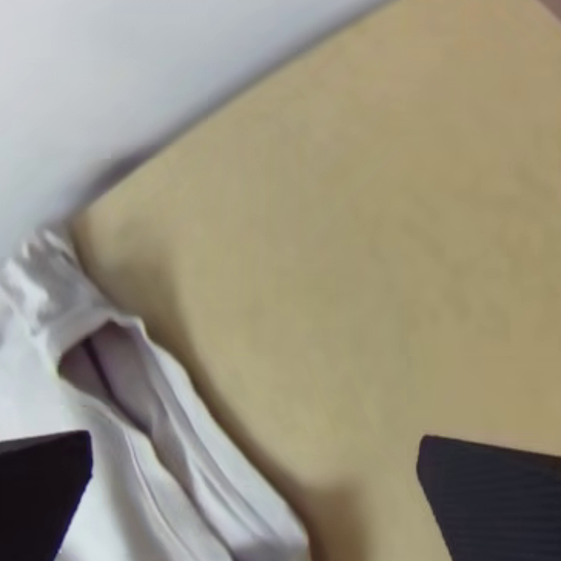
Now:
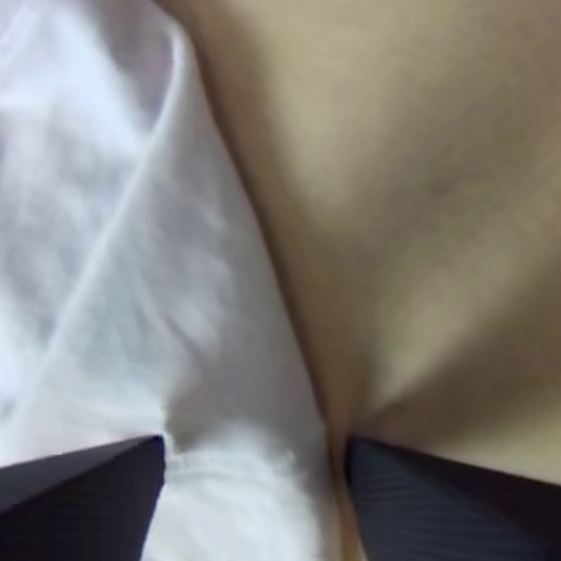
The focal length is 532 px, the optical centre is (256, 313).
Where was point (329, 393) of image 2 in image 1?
out of view
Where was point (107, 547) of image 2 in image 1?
on the gripper
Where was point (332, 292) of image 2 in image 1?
out of view
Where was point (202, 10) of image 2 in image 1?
out of view
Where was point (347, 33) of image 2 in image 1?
out of view
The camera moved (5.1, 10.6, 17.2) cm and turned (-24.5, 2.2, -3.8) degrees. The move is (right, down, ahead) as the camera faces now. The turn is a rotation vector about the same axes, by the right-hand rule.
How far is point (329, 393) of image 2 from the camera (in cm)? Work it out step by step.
Same point in image 1: out of view, so can't triangulate
Estimated depth ~ 10.8 cm
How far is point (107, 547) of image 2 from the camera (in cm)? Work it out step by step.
Same point in image 1: it moves with the camera, so can't triangulate
Estimated depth ~ 7.8 cm
